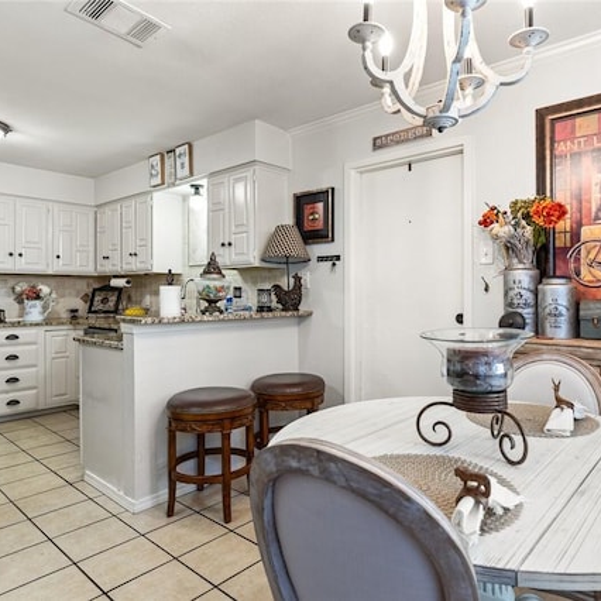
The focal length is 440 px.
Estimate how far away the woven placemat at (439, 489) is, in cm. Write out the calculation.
Edge pixels: (377, 456), (511, 524)
Real span ≈ 33.8 cm
Span in the image = √((511 − 377)² + (524 − 456)²) = 150 px
Distance = focal length × real span ÷ span in the image = 440 × 33.8 ÷ 150 = 99.1 cm
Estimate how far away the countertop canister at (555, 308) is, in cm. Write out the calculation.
Edge pixels: (557, 277), (557, 339)
Real span ≈ 30.8 cm
Span in the image = 339 − 277 = 62 px
Distance = focal length × real span ÷ span in the image = 440 × 30.8 ÷ 62 = 218.6 cm
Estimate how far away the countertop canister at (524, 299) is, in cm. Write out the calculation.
Edge pixels: (532, 266), (532, 332)
Real span ≈ 35.0 cm
Span in the image = 332 − 266 = 66 px
Distance = focal length × real span ÷ span in the image = 440 × 35.0 ÷ 66 = 233.3 cm
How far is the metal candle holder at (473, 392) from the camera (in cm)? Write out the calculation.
Edge pixels: (513, 328), (513, 466)
Real span ≈ 35.3 cm
Span in the image = 466 − 328 = 138 px
Distance = focal length × real span ÷ span in the image = 440 × 35.3 ÷ 138 = 112.6 cm
